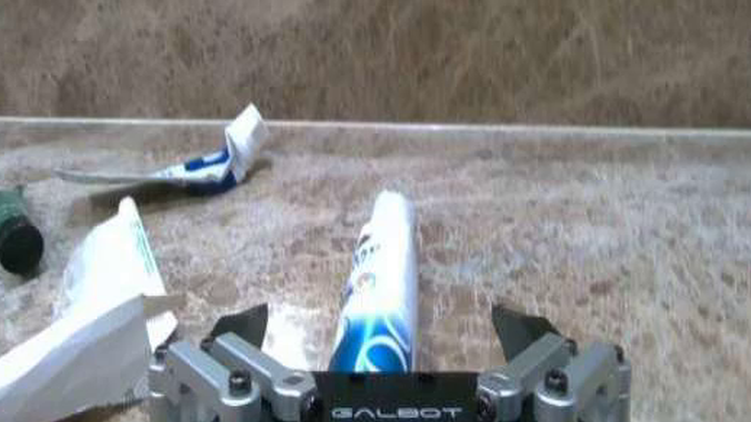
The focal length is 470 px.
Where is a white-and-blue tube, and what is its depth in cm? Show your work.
Pixel: (374, 282)
Edges: (347, 280), (416, 282)
Apparent span = √((416 − 347)² + (282 − 280)²) = 69 px
Real span ≈ 3.4 cm
Depth = focal length × real span ÷ apparent span = 470 × 3.4 ÷ 69 = 23.2 cm
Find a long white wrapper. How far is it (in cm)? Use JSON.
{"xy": [35, 367], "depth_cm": 19.6}
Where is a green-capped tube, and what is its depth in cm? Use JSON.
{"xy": [6, 228], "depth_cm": 28.8}
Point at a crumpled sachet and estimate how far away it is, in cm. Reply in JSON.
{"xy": [200, 166], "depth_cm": 35.8}
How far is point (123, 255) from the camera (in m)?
0.255
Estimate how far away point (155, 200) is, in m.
0.352
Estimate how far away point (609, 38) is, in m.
0.376
